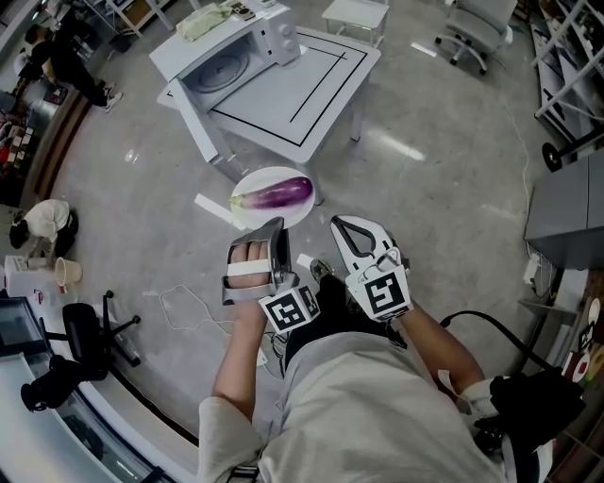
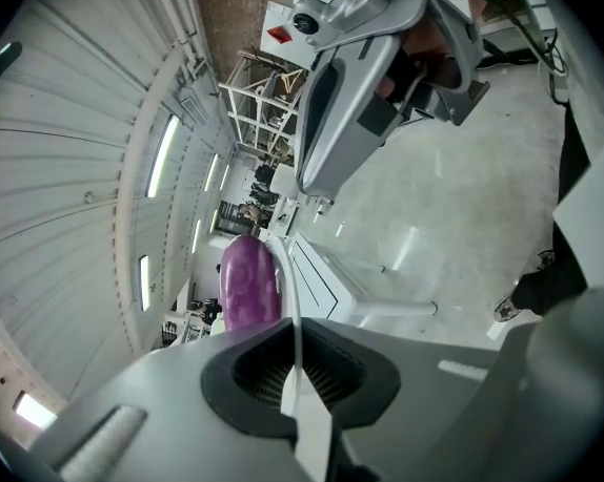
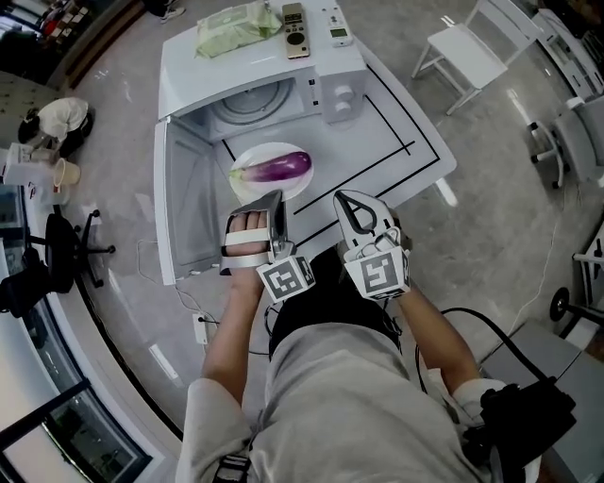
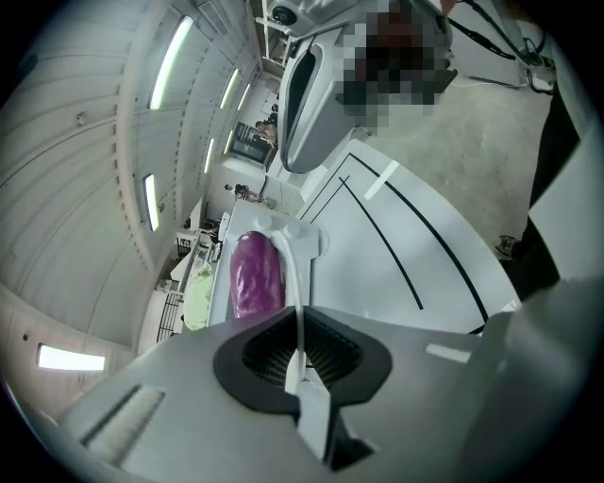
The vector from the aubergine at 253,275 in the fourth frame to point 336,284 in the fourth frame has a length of 0.8 feet.
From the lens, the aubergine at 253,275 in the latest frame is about 0.4 feet away.
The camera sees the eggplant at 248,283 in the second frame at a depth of 0.4 feet.
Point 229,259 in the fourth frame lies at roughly 0.9 feet from the camera.
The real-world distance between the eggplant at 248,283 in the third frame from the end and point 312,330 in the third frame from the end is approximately 0.2 feet.
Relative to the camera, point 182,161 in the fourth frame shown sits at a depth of 8.7 feet.
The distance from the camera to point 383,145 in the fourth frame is 3.8 feet.
